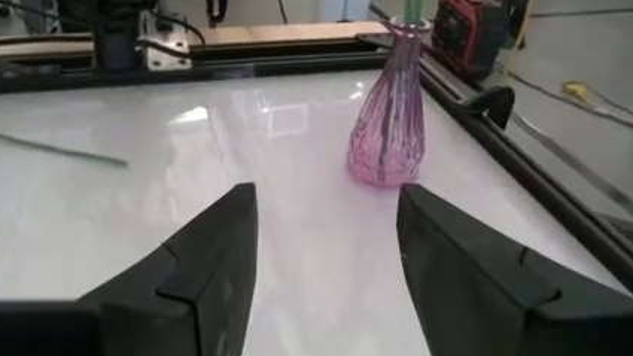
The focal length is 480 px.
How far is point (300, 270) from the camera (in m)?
0.359
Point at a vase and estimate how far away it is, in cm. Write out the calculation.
Position in the image: (387, 137)
Endpoints: (382, 187), (399, 19)
Span in the image = sqrt((399 - 382)^2 + (187 - 19)^2) = 169 px
True span: about 15.3 cm
Depth = focal length * true span / span in the image = 480 * 15.3 / 169 = 43.5 cm
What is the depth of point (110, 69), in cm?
58.2
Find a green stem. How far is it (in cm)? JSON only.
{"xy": [27, 143], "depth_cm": 47.8}
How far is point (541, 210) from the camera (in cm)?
42.8
